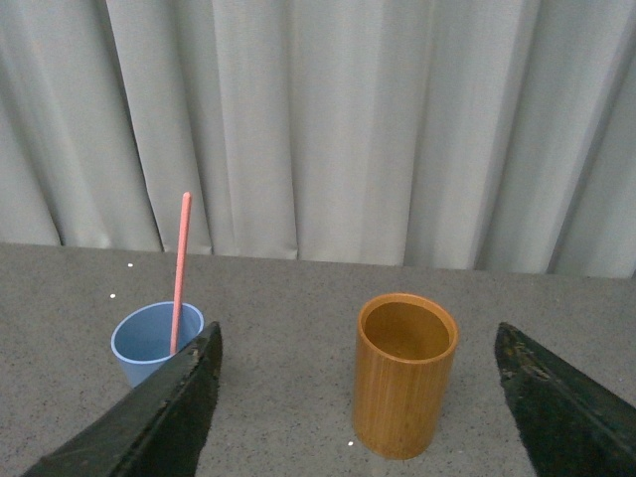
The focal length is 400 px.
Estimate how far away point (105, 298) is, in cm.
55.8
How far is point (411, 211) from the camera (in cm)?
61.6
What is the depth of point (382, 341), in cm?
37.2
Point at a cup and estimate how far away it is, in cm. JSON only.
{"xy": [407, 335], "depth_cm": 36.8}
